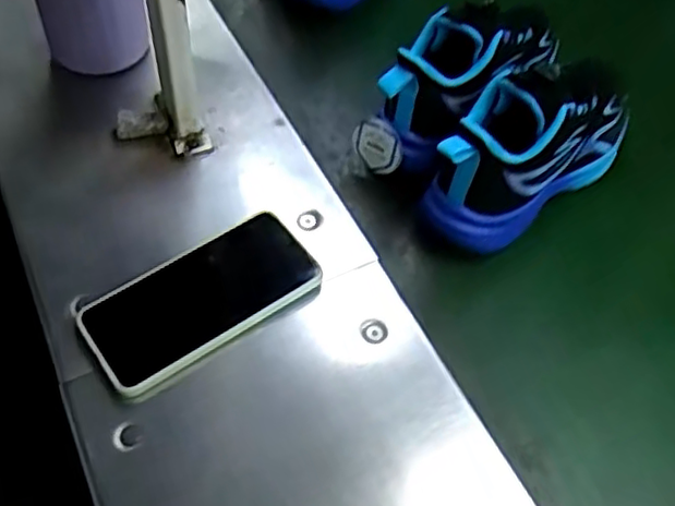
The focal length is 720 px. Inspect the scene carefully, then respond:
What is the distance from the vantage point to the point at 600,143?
0.60 meters

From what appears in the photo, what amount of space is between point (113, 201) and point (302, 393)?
0.709 feet

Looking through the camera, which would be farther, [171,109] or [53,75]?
[53,75]

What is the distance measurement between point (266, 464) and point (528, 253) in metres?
0.27

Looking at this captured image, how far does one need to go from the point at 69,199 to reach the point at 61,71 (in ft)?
0.58

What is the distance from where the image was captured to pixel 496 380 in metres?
0.53

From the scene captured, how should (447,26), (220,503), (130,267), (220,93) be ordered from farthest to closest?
(220,93)
(447,26)
(130,267)
(220,503)

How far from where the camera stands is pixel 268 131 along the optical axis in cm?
62.5

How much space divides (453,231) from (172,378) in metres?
0.24

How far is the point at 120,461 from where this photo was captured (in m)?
0.44

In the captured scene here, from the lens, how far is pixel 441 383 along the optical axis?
0.49 metres

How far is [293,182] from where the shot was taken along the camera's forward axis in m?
0.58

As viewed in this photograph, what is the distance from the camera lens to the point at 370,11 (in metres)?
0.78

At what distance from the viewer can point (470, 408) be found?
48.7 centimetres

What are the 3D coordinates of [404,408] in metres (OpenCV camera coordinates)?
(0.045, 0.105, 0.486)

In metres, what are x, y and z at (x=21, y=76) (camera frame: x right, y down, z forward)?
(-0.301, -0.168, 0.675)

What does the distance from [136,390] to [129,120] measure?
24.2 cm

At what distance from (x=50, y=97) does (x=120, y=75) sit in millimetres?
75

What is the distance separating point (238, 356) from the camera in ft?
1.61

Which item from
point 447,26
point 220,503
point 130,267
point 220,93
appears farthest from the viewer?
point 220,93

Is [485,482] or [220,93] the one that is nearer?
[485,482]

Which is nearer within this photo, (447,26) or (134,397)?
(134,397)

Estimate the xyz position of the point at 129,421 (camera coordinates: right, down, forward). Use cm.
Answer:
(-13.4, 10.8, 45.6)
